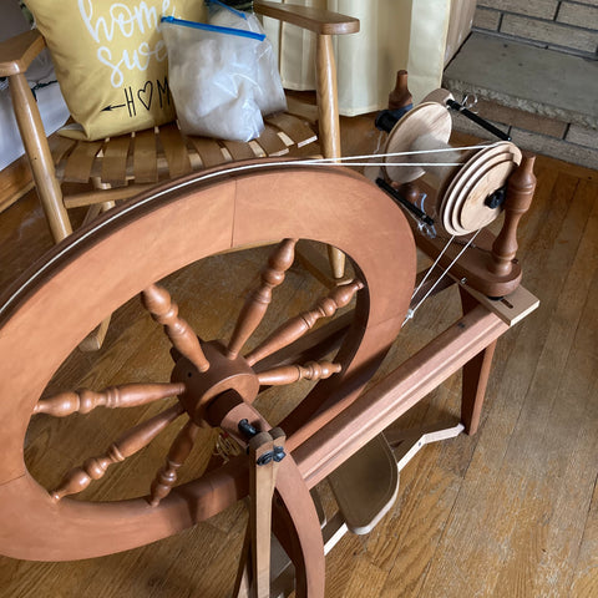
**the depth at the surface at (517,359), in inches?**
72.0

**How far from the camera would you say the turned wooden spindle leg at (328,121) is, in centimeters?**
171.8

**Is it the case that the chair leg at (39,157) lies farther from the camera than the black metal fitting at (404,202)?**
Yes.

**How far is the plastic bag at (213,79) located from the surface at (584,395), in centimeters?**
83.7

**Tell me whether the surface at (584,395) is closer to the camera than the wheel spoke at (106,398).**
No.

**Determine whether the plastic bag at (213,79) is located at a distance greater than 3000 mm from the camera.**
No.

